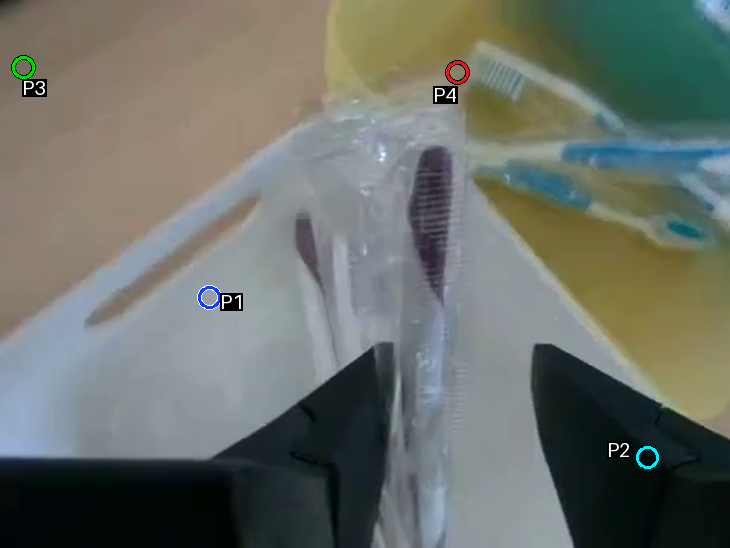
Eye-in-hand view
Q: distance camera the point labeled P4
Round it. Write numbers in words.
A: Twenty-three centimetres
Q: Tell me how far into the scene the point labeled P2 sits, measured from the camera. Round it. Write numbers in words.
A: Six centimetres
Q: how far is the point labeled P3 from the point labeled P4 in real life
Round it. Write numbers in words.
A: Seventeen centimetres
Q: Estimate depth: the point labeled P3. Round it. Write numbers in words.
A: Twenty centimetres
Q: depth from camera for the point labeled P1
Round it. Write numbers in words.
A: Nineteen centimetres
